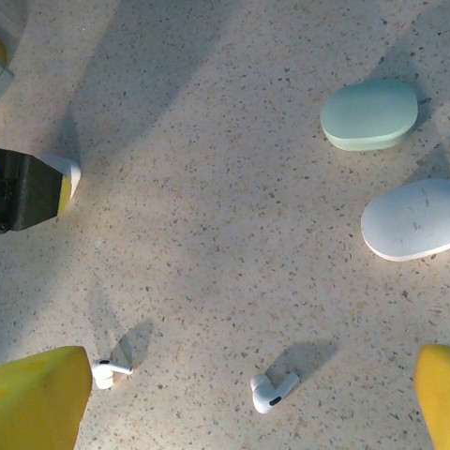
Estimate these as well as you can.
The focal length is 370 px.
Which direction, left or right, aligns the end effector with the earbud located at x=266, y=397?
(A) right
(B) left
(A)

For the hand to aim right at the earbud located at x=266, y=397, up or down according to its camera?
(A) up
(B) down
(B)

